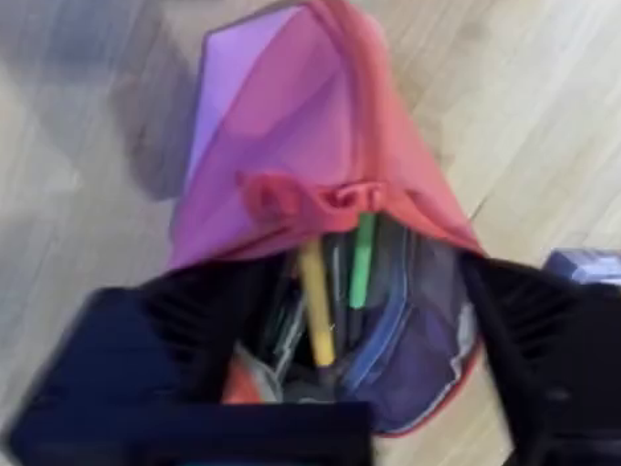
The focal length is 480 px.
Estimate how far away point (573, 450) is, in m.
0.125
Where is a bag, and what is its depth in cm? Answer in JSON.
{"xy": [313, 158], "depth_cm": 16.9}
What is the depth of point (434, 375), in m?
0.233
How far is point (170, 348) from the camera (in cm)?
14.6
